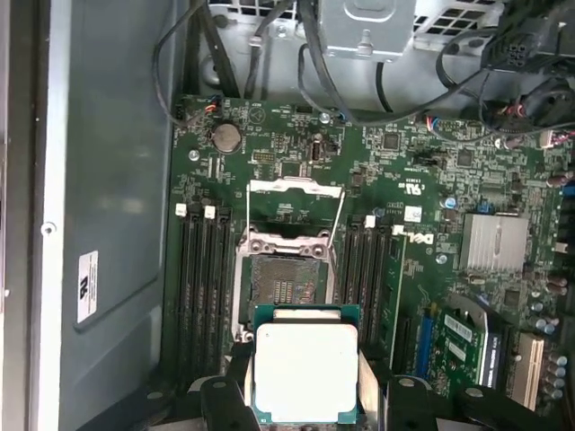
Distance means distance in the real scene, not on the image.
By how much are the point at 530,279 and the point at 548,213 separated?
0.180 feet

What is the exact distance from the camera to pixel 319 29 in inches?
7.30

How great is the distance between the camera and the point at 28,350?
123 millimetres

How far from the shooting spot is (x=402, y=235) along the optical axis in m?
0.25

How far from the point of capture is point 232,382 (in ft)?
0.35

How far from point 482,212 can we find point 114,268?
0.26 m

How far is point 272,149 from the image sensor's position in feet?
0.88

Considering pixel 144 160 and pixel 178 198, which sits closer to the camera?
pixel 144 160

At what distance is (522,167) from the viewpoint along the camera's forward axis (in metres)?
0.28

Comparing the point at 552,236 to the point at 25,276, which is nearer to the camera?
the point at 25,276

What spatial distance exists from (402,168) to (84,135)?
0.21 meters

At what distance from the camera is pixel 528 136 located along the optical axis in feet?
0.90

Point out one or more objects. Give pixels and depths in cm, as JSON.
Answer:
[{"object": "motherboard", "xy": [395, 171], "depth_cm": 27.3}, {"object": "cpu", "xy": [304, 373], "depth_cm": 14.2}, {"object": "socket", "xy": [287, 285], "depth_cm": 27.1}]

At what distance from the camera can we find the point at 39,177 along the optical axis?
4.68 inches

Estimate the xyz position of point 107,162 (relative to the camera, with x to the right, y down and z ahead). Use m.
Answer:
(-0.087, -0.028, 0.171)

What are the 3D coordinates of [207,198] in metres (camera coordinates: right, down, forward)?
(-0.061, -0.016, 0.268)

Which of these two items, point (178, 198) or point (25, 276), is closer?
point (25, 276)

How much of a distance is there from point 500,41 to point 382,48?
8.2 cm
